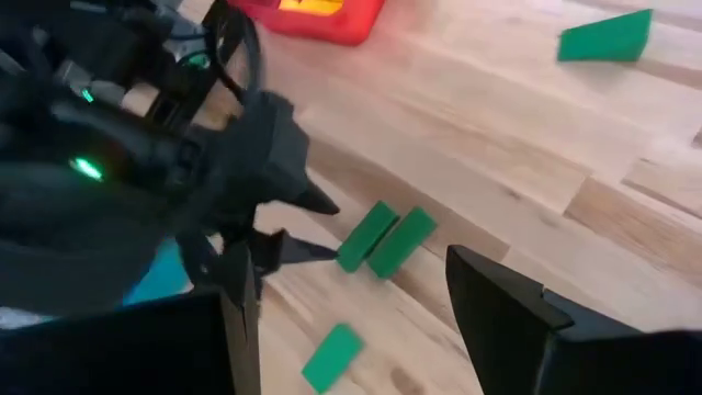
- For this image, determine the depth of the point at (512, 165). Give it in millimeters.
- ~319 mm
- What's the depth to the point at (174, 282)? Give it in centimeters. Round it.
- ~43 cm
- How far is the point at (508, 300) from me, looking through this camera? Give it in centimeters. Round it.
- ~7 cm
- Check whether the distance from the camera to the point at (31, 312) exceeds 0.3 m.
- No
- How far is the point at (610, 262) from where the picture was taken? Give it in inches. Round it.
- ~11 in
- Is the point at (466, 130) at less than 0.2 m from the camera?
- No
